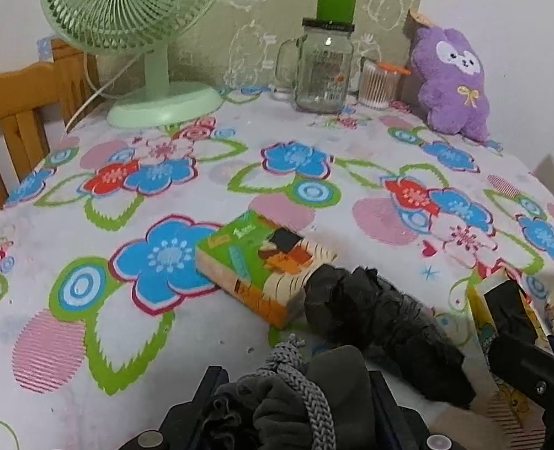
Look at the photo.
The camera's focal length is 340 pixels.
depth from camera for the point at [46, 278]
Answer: 20.8 centimeters.
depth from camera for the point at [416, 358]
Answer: 13.6 centimeters.
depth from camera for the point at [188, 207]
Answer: 27.8 centimeters.
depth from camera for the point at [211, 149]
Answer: 36.6 centimeters.
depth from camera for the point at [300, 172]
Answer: 33.1 centimeters.
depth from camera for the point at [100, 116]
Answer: 47.3 centimeters.
